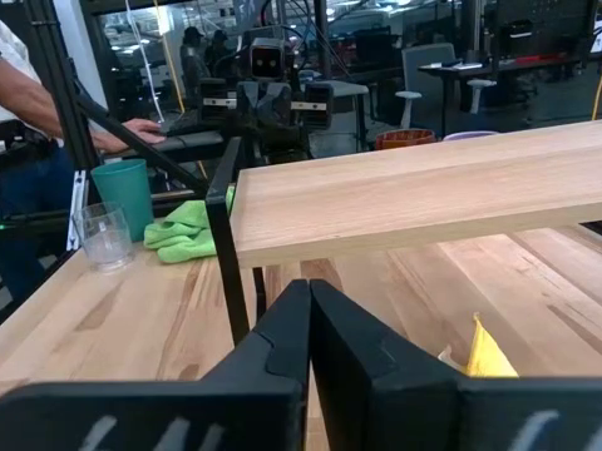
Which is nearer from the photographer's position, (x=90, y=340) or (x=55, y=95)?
(x=90, y=340)

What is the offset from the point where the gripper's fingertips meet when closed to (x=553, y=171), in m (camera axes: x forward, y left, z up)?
(0.183, -0.171, 0.056)

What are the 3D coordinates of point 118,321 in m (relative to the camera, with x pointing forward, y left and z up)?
(0.441, 0.204, -0.107)

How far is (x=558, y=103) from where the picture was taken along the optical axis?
3.594 m

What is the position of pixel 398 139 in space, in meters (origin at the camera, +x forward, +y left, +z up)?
(0.686, -0.160, 0.142)

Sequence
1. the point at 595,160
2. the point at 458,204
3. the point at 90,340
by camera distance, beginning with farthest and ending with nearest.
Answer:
the point at 90,340, the point at 595,160, the point at 458,204

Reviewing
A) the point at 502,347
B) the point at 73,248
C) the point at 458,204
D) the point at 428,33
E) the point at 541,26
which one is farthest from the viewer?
the point at 428,33

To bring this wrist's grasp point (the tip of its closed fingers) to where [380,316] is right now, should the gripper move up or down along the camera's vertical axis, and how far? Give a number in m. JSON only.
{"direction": "down", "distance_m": 0.070}

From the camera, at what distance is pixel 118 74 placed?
3.429m

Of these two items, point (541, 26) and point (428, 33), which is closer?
point (541, 26)

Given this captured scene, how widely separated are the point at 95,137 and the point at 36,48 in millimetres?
168

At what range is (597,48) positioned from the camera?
7.888 feet

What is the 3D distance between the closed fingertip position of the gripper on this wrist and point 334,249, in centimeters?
12.4

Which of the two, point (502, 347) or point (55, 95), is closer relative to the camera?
point (502, 347)

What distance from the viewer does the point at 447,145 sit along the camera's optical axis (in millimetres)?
398

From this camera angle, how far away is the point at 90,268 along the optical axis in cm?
58.0

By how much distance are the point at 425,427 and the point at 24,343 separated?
1.634ft

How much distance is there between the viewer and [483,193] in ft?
0.886

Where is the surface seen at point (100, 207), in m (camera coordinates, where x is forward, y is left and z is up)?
(0.593, 0.302, 0.028)

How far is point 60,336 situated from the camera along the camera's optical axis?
423mm

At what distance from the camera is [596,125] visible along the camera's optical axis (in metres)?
0.399

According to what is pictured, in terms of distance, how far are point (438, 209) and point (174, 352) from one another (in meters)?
0.273

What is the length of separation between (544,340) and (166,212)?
0.631 metres

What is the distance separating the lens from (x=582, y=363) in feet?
1.058

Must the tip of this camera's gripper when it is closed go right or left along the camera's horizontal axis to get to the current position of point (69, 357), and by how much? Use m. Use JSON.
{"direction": "left", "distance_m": 0.233}

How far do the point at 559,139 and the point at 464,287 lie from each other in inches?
6.43

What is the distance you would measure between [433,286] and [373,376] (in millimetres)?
403
